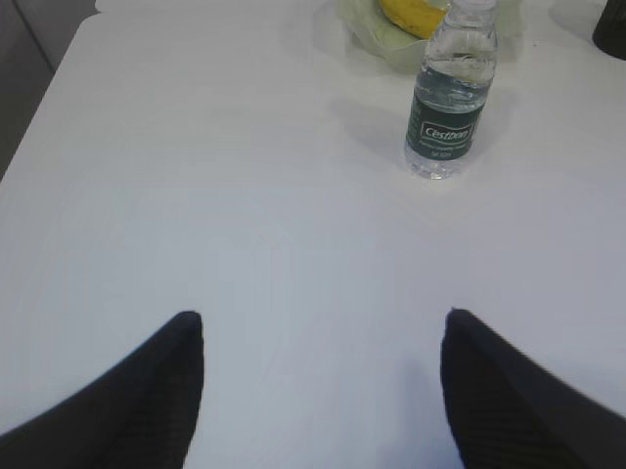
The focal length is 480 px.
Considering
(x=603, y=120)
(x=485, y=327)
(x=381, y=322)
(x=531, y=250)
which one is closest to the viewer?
(x=485, y=327)

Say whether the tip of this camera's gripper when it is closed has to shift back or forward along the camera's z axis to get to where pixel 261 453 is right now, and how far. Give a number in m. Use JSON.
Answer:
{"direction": "forward", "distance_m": 0.186}

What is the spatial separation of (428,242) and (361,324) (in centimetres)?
9.5

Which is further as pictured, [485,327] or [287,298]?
[287,298]

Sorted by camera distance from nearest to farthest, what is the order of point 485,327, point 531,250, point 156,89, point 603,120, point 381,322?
point 485,327 < point 381,322 < point 531,250 < point 603,120 < point 156,89

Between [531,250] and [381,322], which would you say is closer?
[381,322]

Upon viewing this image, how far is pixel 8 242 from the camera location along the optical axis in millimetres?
416

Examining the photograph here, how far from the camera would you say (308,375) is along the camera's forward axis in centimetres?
33.6

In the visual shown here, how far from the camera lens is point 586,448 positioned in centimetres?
6.5

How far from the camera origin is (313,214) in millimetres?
423

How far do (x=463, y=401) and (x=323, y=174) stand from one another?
1.175 feet

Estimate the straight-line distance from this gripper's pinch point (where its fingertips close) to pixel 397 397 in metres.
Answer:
0.23

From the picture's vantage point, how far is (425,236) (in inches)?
15.95

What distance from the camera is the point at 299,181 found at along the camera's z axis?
44.8 cm

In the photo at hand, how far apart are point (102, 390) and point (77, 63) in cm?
59.4

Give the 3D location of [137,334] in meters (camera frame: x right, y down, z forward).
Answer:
(-0.130, 0.086, 0.359)

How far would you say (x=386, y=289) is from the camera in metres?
0.38

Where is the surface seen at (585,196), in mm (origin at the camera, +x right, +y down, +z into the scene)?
(239, -19, 427)

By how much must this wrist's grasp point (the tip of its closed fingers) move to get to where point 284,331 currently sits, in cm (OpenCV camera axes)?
(-2.4, 5.2, 23.6)

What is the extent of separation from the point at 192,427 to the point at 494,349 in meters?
0.07

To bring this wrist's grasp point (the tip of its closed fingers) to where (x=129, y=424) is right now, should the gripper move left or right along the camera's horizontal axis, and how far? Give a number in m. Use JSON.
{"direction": "left", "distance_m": 0.031}

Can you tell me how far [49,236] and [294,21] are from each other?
1.291 ft

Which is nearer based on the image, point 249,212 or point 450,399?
point 450,399

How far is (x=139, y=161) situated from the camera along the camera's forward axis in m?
0.47

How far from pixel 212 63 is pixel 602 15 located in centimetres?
45.9

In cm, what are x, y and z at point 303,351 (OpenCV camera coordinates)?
(-0.7, 9.6, 34.6)

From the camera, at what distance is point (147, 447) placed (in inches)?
3.37
